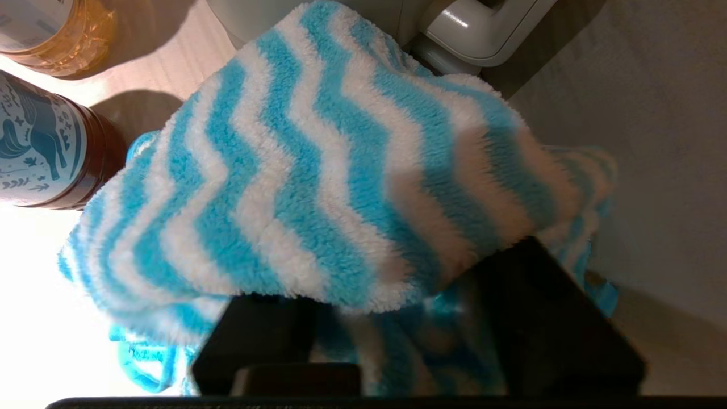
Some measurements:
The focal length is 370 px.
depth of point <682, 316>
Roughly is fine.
0.14 meters
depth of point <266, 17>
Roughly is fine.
0.17 meters
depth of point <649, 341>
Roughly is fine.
0.17 meters
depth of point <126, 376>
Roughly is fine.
0.22 meters
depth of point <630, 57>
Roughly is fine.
0.13 meters
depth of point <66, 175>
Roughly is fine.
0.19 meters
